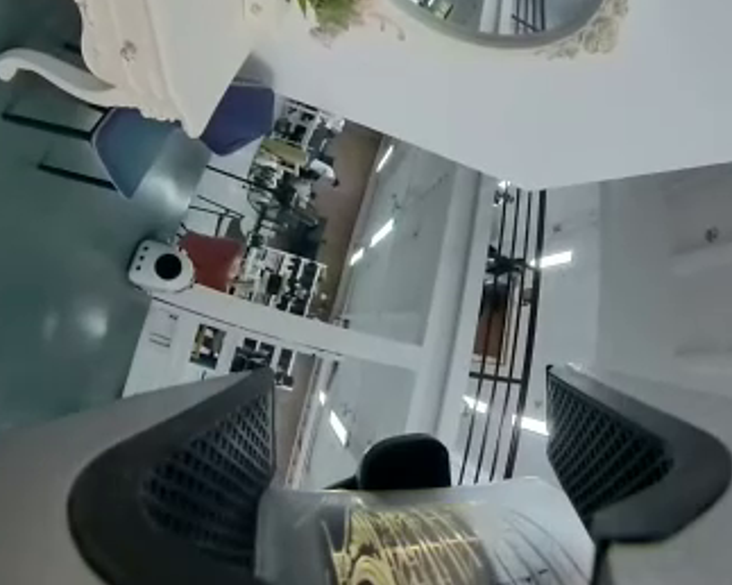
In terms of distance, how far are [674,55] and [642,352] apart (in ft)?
14.469

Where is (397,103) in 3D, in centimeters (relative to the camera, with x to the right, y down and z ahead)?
(9.9, -64.1, 104.1)

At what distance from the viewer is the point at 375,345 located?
2977 mm

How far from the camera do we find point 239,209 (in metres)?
3.715

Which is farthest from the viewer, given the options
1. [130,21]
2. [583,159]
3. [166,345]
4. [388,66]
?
[166,345]

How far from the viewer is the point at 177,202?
258.5 centimetres

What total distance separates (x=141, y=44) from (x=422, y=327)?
2.992m

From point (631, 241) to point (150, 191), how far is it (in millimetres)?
5223

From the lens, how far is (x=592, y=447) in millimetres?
71

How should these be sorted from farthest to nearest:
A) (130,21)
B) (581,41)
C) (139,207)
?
(139,207) → (581,41) → (130,21)

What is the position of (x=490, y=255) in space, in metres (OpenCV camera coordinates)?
(1.348, -0.376, 3.557)

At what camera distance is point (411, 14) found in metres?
0.632

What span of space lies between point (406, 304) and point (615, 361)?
287.1 cm

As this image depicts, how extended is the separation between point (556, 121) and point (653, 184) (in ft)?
13.937

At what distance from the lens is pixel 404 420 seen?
3.132 meters

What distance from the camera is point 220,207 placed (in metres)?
3.638

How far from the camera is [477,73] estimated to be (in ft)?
2.524

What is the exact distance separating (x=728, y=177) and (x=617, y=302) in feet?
7.090

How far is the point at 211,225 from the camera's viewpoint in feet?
11.786

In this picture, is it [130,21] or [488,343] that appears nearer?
[130,21]

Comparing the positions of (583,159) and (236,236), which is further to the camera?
(236,236)

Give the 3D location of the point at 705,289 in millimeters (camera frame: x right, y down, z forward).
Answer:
(3992, 199, 3003)
